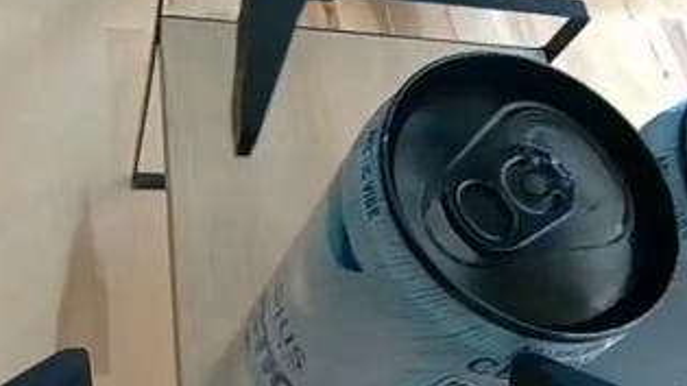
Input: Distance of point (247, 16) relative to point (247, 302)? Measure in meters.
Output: 0.126 meters or so.
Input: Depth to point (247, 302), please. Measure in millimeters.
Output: Around 262 millimeters.
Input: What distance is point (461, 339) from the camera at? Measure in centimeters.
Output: Around 11.6 centimeters.
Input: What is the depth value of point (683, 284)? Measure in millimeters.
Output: Somewhere near 135 millimeters.
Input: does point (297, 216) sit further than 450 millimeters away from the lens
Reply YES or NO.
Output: NO
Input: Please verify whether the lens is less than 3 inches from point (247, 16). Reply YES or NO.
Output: NO
